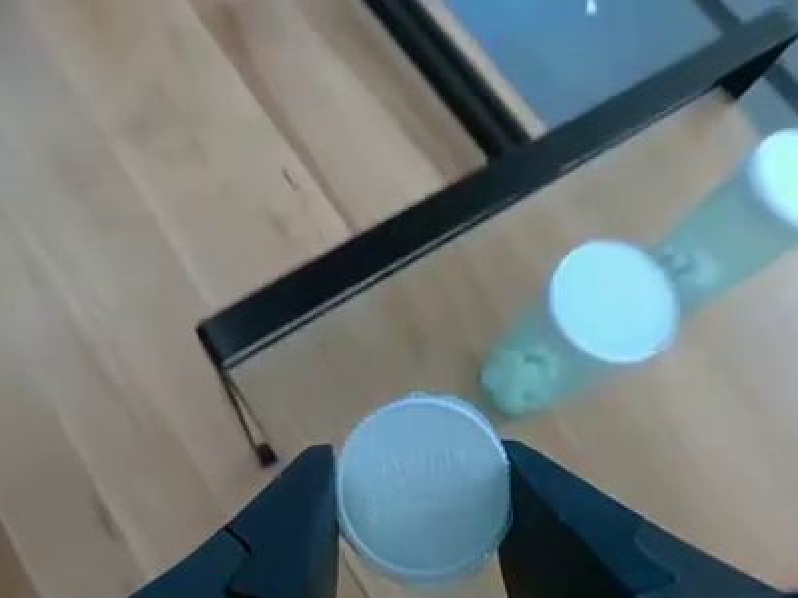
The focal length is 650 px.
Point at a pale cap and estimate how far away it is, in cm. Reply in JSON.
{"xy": [419, 485], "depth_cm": 9.2}
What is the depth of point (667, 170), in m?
0.21
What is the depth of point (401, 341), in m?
0.19
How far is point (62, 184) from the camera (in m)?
0.35
